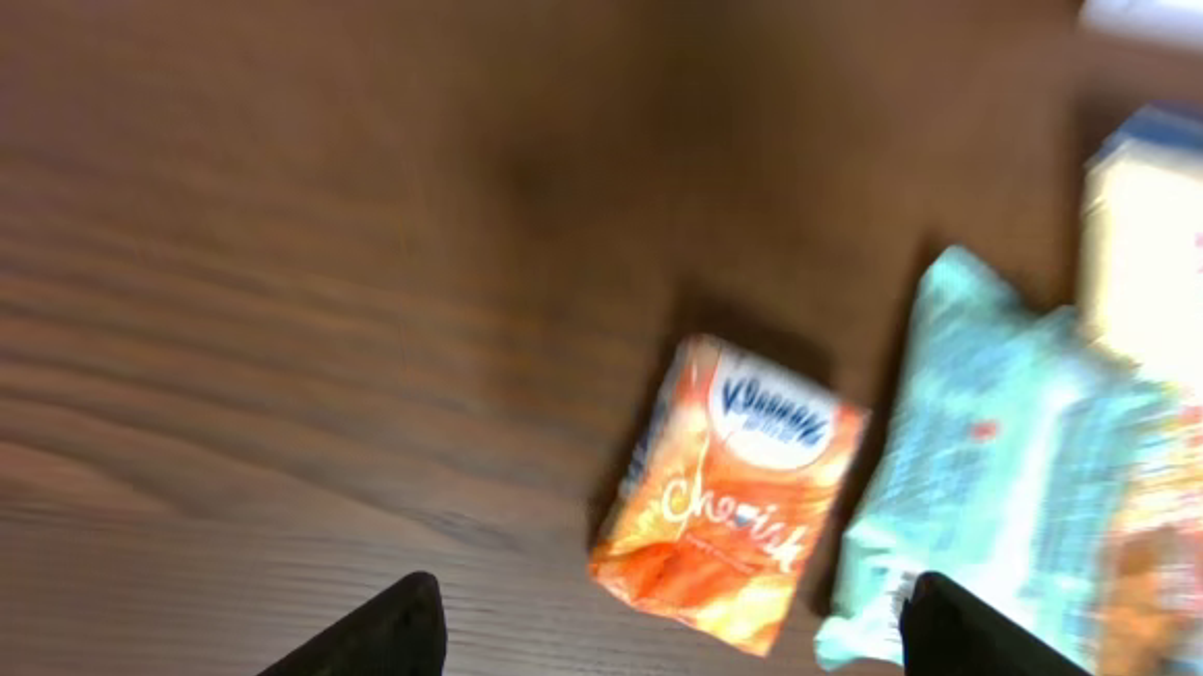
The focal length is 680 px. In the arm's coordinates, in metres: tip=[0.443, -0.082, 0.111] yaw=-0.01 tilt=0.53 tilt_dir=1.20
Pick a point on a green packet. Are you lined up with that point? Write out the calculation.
Green packet: at (1021, 413)
Spot straight below the gripper: (592, 498)
Offset right in the image ~ 0.115 m
Offset up in the image ~ 0.027 m
Image right, in the arm's axes = (cos(yaw), sin(yaw)) = (cos(-0.01), sin(-0.01)) = (1.000, -0.010)
Image up, in the arm's axes = (-sin(yaw), cos(yaw)) = (0.010, 1.000)
Move = offset right * image right + offset up * image up = 0.115 * (1.000, -0.010) + 0.027 * (0.010, 1.000) = (0.115, 0.026) m
New position = tip + move = (0.443, -0.082) + (0.115, 0.026) = (0.558, -0.056) m
Distance to move = sqrt(0.115**2 + 0.026**2) = 0.118 m
Lined up (within 0.02 m)? 0.118 >= 0.02, so no
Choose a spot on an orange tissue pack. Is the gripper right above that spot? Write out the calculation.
Orange tissue pack: at (749, 444)
Spot straight below the gripper: (592, 498)
Offset right in the image ~ 0.038 m
Offset up in the image ~ 0.018 m
Image right, in the arm's axes = (cos(yaw), sin(yaw)) = (cos(-0.01), sin(-0.01)) = (1.000, -0.010)
Image up, in the arm's axes = (-sin(yaw), cos(yaw)) = (0.010, 1.000)
Move = offset right * image right + offset up * image up = 0.038 * (1.000, -0.010) + 0.018 * (0.010, 1.000) = (0.038, 0.018) m
New position = tip + move = (0.443, -0.082) + (0.038, 0.018) = (0.481, -0.064) m
Distance to move = sqrt(0.038**2 + 0.018**2) = 0.042 m
Lined up (within 0.02 m)? 0.042 >= 0.02, so no
